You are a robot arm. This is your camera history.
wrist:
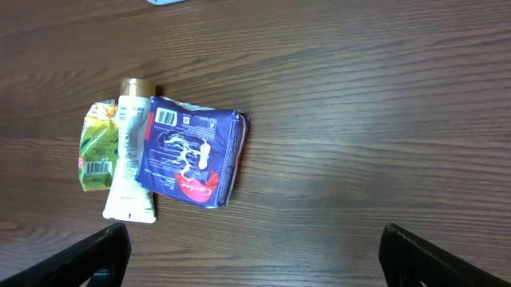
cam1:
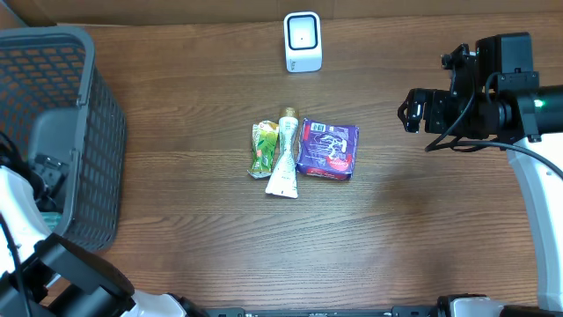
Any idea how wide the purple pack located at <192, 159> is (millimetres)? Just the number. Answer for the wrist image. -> 128
